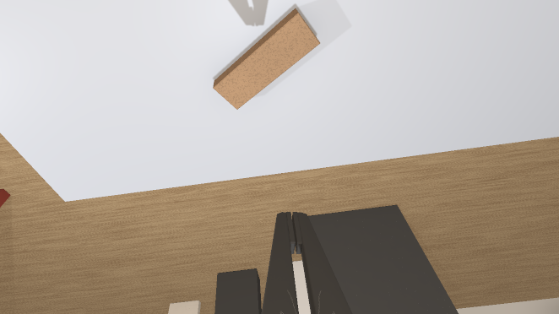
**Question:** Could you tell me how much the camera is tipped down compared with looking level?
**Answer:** around 47 deg

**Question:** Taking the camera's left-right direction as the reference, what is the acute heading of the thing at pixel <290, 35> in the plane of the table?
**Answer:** around 38 deg

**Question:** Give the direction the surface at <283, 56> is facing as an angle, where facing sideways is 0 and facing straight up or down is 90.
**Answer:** around 90 deg

